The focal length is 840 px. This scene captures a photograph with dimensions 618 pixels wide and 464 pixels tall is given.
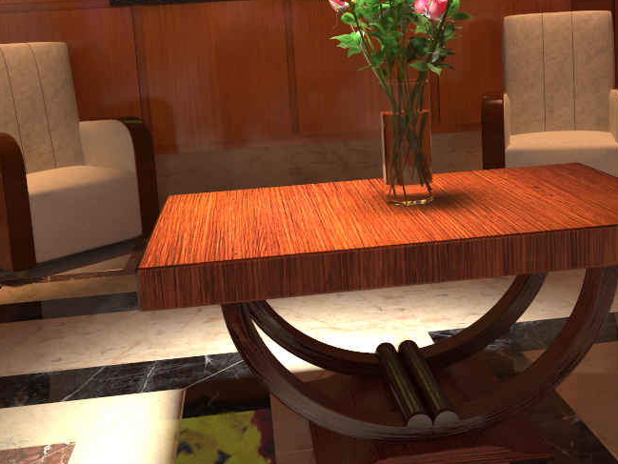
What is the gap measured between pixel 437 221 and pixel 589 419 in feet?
2.14

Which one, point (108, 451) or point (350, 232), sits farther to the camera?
point (108, 451)

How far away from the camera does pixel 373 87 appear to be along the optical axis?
4.63 metres

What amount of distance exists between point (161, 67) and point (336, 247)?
3.12 meters

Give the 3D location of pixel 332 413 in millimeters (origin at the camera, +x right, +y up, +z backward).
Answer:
(53, -389, -1863)

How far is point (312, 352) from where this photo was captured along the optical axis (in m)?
2.21

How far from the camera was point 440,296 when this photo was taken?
2.98 meters

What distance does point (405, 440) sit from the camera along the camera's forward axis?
6.21 ft

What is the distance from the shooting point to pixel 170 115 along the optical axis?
4.58 metres

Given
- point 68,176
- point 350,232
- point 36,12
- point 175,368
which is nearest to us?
point 350,232

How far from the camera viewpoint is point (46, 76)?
399cm

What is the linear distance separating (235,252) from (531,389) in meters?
0.74

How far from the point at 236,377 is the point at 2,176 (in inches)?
61.8

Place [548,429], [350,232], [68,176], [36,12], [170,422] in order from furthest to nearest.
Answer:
1. [36,12]
2. [68,176]
3. [170,422]
4. [548,429]
5. [350,232]

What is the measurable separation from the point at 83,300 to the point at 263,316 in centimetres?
129

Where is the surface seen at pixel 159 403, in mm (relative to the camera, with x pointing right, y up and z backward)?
(-394, -450, -2315)

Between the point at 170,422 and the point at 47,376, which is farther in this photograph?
the point at 47,376

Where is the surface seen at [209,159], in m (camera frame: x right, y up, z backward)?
(-0.55, 0.40, -4.69)

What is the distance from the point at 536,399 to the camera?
190 centimetres

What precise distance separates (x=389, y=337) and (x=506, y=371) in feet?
1.40

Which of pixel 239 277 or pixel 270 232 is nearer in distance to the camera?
pixel 239 277

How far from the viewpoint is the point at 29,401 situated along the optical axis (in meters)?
2.39

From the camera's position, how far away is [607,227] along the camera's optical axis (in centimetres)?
167
